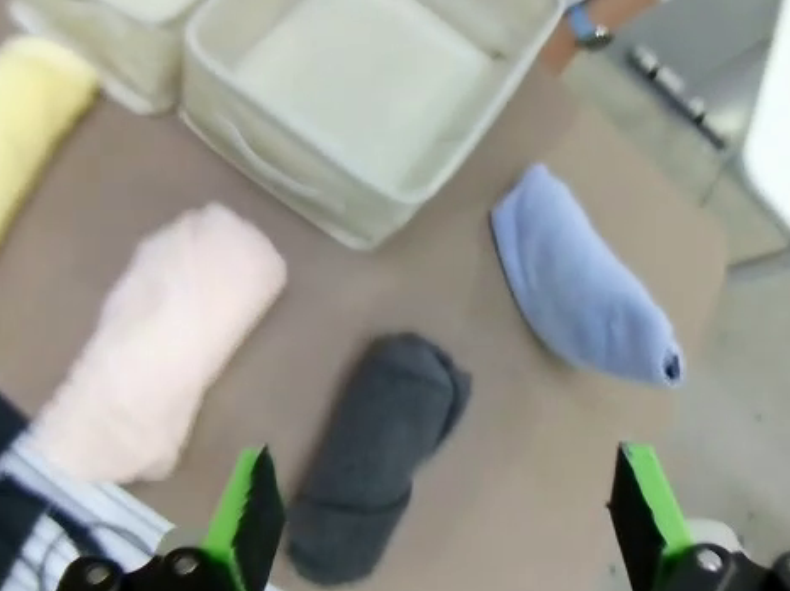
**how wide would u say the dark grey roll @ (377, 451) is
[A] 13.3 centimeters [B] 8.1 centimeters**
[B]

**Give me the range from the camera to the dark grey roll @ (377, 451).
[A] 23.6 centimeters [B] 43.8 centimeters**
[B]

